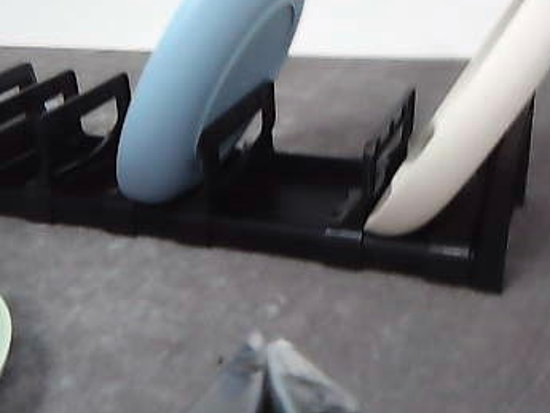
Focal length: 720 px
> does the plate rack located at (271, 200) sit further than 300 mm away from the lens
yes
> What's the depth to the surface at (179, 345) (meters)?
Roughly 0.370 m.
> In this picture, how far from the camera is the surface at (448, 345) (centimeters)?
It's 35.3 cm away.
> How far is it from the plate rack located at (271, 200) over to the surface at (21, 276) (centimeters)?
I'd say 17.1 cm.
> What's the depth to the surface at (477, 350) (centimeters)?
I'd say 34.8 cm.
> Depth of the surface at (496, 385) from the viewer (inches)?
Depth: 12.8 in.
